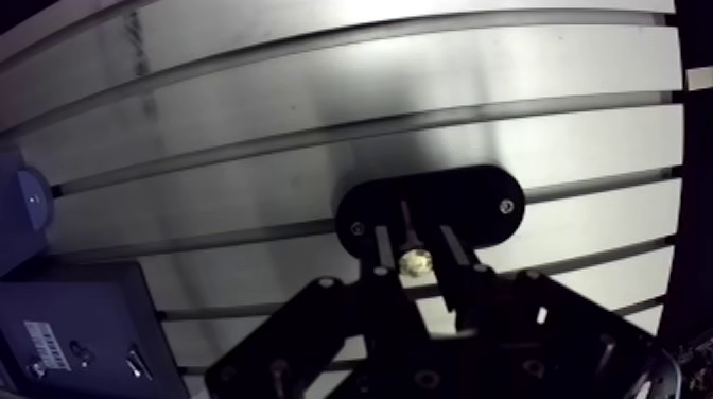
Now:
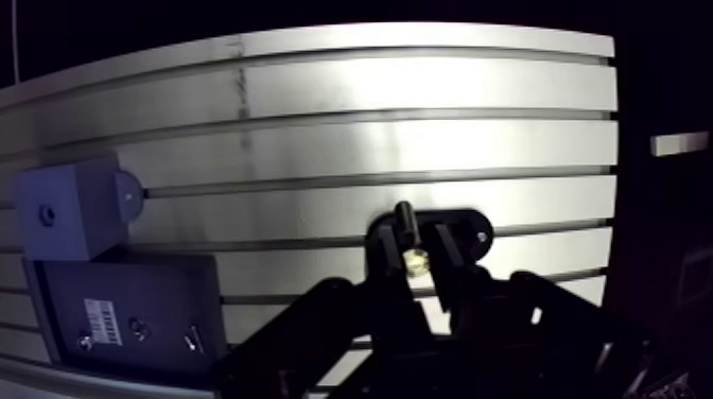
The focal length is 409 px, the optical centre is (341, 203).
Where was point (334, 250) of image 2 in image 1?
[291, 242]
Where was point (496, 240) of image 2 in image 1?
[528, 208]
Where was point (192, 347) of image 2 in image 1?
[137, 373]
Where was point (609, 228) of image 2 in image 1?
[677, 181]
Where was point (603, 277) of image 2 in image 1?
[670, 248]
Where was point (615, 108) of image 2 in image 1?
[673, 11]
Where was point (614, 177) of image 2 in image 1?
[680, 107]
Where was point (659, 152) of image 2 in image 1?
[692, 86]
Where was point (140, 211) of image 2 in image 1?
[52, 214]
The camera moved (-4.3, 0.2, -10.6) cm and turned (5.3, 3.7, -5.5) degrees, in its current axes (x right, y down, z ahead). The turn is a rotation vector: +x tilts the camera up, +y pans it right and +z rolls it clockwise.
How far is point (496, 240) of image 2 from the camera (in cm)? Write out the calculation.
Match in image 1: (528, 208)
Lens distortion: too large to triangulate
Depth by eye ~ 33.0 cm
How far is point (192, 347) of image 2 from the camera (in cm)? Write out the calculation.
Match in image 1: (137, 373)
Lens distortion: too large to triangulate
Depth by eye ~ 34.1 cm
